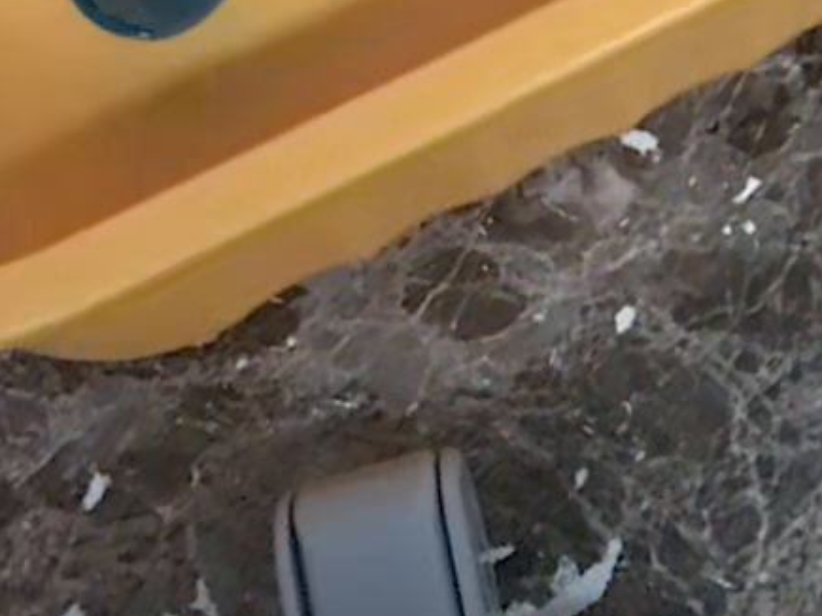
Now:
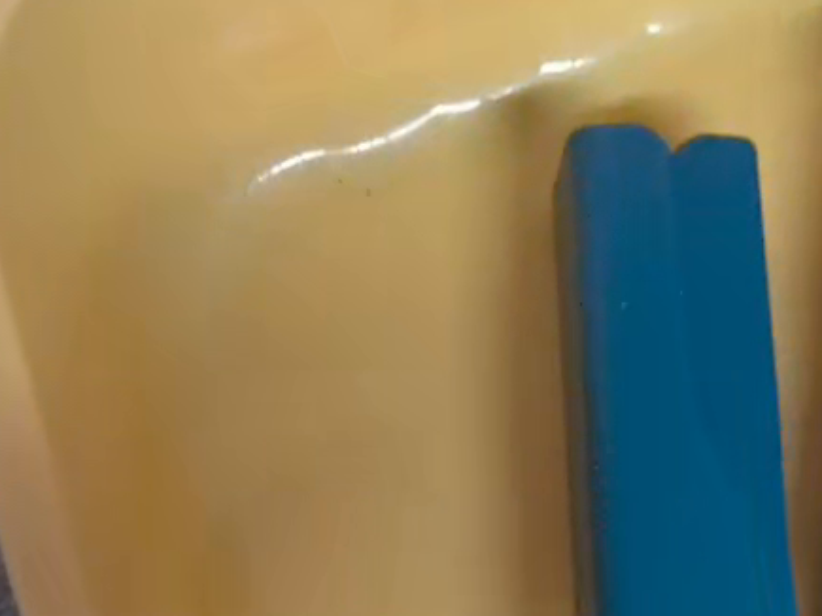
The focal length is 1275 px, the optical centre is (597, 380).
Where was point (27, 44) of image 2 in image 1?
out of view
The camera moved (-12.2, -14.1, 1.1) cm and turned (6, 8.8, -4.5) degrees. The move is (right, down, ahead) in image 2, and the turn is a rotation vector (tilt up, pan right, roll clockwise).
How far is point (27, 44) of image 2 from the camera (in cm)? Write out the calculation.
Match in image 1: out of view, so can't triangulate
Estimated depth ≈ 16.2 cm
